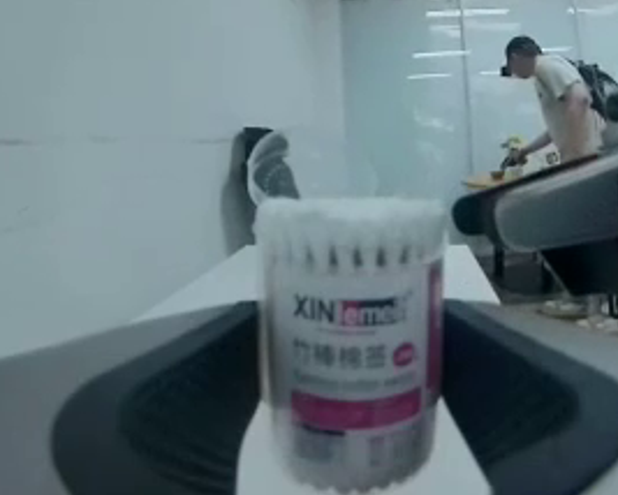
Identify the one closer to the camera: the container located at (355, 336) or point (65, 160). the container located at (355, 336)
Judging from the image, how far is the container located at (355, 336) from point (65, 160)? roughly 0.828m
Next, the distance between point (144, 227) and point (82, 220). roughly 0.222m
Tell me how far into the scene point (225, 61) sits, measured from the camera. roughly 1.313m
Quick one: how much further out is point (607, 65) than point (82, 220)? roughly 1.411m
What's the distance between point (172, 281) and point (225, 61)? roughly 0.901m
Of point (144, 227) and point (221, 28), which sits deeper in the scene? point (221, 28)
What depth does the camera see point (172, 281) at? roughly 1.110m
